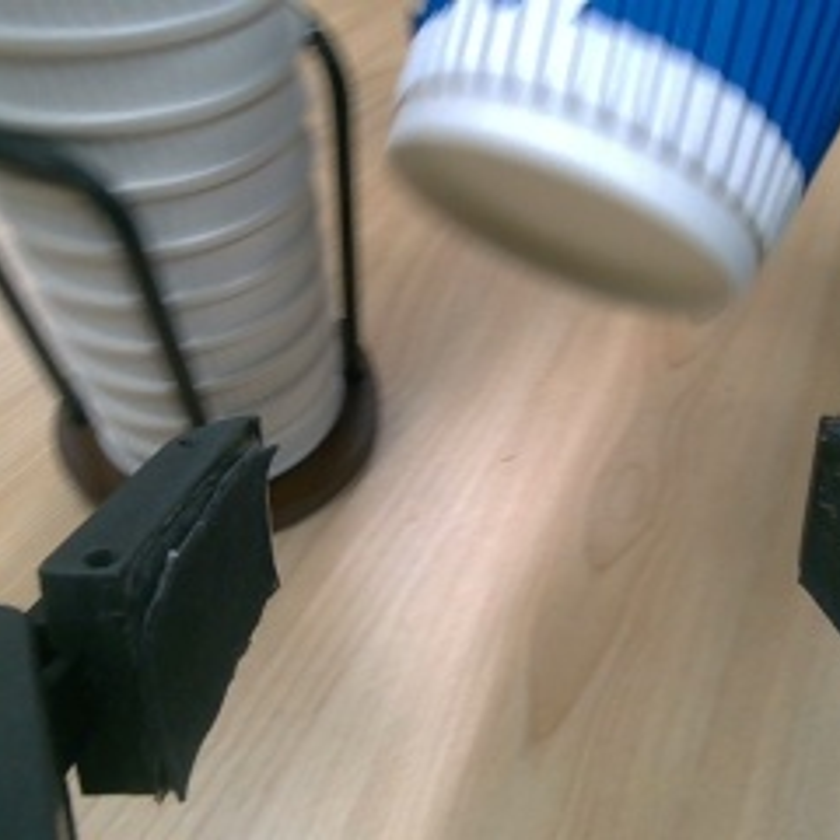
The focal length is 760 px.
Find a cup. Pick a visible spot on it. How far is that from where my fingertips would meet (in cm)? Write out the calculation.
Where the fingertips would meet: pixel (524, 470), depth ≈ 11.4 cm
Cup: pixel (614, 127), depth ≈ 8.4 cm
Ahead = object depth - fingertip depth = 8.4 - 11.4 = -3.0 cm
Right of the fingertips ≈ 0.7 cm
Down from the fingertips ≈ -4.0 cm
Distance = sqrt(ahead^2 + right^2 + down^2) = sqrt((-3.0)^2 + 0.7^2 + (-4.0)^2) = 5.0 cm
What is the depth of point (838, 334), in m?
0.312
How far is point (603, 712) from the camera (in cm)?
20.6
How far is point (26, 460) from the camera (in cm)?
25.1
